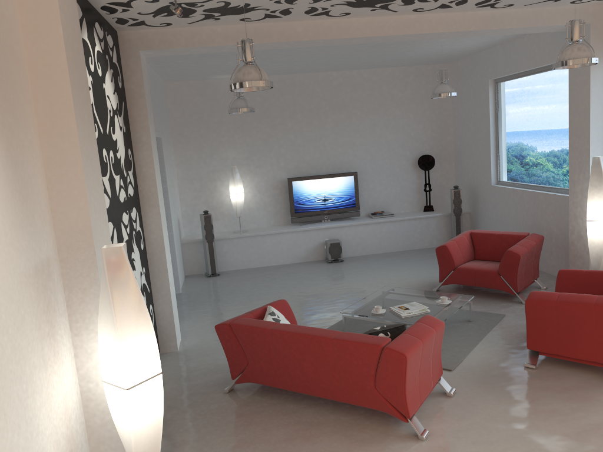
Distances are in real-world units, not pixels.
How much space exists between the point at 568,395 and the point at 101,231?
3819 millimetres

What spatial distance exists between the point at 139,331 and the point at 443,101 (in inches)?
354

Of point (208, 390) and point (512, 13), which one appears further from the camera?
point (512, 13)

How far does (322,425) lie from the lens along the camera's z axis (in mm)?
4143

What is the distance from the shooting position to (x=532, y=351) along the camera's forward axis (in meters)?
4.88

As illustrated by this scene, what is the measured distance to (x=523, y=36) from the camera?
776 centimetres

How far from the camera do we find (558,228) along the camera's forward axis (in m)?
7.39

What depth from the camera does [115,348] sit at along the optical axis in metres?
2.67

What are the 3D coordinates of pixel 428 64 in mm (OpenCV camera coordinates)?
(2461, -3135, 10127)

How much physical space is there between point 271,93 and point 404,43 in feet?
10.2

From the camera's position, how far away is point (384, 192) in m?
10.5

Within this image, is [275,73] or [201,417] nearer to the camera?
[201,417]

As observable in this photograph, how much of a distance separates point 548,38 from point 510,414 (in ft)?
17.7

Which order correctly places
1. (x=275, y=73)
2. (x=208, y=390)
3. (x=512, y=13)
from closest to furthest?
(x=208, y=390) < (x=512, y=13) < (x=275, y=73)

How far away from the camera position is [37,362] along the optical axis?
2.47 m

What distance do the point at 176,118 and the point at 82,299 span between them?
23.7ft

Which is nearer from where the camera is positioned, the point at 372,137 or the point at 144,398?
the point at 144,398

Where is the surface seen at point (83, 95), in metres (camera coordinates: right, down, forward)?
(-1.26, -0.76, 3.03)

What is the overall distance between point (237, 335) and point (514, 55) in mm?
6310

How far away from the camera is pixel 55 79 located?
9.08 feet

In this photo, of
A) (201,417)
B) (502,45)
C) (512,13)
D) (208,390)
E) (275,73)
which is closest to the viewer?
(201,417)

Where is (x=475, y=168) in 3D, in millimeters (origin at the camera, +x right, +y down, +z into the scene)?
(3230, -1066, 9694)

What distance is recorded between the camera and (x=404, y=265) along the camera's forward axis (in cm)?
891
